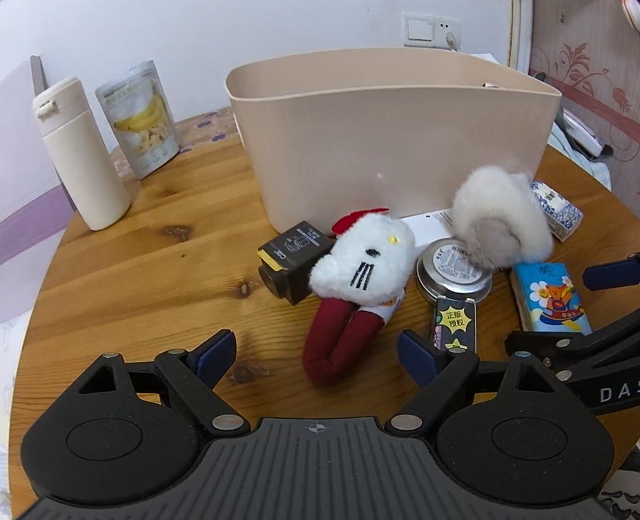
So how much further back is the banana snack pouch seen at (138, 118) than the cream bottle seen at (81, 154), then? approx. 10.0 centimetres
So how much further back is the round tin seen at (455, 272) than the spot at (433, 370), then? approx. 7.7 centimetres
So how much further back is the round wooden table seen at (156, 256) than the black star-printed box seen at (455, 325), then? approx. 9.4 centimetres
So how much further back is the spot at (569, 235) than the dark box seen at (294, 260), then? approx. 2.8 centimetres
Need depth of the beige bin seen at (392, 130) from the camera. approx. 16.5 centimetres
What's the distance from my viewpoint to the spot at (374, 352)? approx. 16.8 centimetres
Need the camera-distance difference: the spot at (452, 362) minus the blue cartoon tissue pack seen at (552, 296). approx. -6.5 centimetres
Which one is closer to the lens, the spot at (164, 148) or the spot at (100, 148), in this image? the spot at (100, 148)
